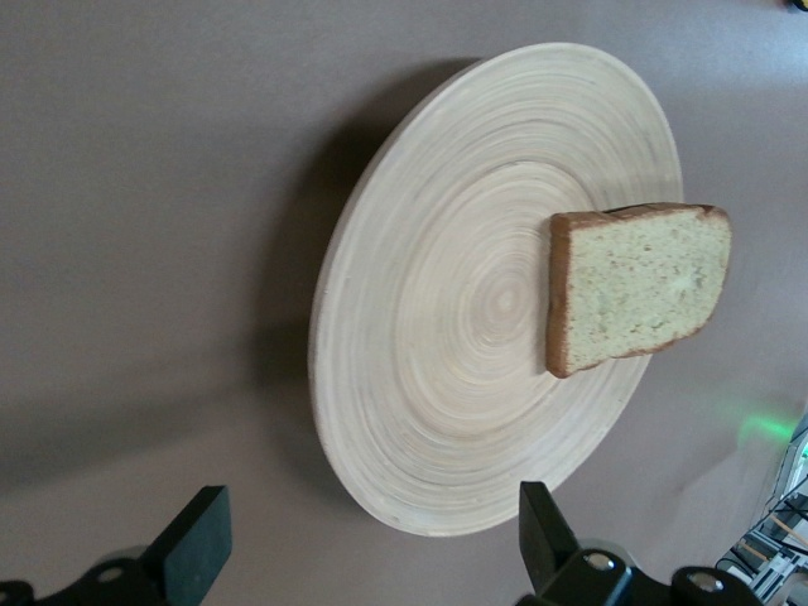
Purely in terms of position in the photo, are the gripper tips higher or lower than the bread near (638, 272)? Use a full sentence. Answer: In the photo, the gripper tips appear lower than the bread near (638, 272).
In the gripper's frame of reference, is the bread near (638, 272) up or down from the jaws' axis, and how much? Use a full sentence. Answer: The up/down move of the end effector in its own frame that lines it up with the bread near (638, 272) is 72 millimetres up.
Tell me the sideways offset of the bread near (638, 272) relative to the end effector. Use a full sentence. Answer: Measured sideways from the fingers, the position of the bread near (638, 272) is 167 millimetres to the right.
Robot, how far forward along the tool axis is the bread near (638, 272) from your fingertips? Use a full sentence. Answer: The forward distance from the fingertips along the tool axis to the bread near (638, 272) is 176 millimetres.
